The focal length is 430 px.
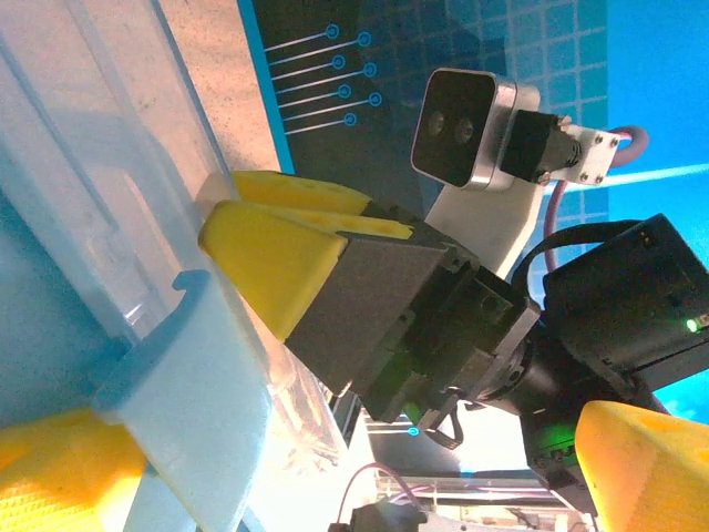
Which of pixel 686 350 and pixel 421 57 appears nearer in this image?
pixel 686 350

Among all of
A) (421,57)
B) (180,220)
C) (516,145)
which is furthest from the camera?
(421,57)

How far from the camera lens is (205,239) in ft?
0.412

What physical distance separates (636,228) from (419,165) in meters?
0.099

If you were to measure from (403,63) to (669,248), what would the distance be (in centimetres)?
45.5

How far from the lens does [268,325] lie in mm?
121

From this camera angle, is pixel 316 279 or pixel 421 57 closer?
pixel 316 279

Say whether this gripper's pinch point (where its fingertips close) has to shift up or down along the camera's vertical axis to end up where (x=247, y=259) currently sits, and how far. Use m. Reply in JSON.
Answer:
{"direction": "up", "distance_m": 0.036}

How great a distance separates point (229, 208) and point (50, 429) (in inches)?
2.70

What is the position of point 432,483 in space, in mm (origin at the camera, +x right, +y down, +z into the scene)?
(137, 381, 749)

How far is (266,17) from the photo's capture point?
560mm

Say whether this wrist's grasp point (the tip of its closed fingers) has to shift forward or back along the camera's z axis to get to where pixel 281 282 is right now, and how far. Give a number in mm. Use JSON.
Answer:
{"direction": "forward", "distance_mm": 26}

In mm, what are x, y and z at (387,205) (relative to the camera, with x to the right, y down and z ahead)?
(14, -25, 184)

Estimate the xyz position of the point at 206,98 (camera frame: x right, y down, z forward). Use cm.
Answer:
(-14.4, -16.3, 41.8)

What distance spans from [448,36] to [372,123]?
13.9 cm

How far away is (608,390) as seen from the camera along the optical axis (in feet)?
0.692

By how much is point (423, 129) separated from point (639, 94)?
46.1 cm

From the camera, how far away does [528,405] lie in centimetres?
21.8

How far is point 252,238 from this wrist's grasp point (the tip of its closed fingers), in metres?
0.059

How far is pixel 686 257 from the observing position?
169 mm

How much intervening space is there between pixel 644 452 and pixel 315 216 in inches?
3.75

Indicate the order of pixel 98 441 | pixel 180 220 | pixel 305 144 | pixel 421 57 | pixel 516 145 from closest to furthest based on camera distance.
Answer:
pixel 98 441
pixel 180 220
pixel 516 145
pixel 421 57
pixel 305 144

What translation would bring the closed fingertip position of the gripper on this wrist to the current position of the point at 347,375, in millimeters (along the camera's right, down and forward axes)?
(-4, 0, 43)

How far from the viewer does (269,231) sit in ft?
0.394

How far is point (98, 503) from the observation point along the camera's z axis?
78 millimetres

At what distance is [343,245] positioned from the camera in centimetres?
11.7

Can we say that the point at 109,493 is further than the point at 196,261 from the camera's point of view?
No
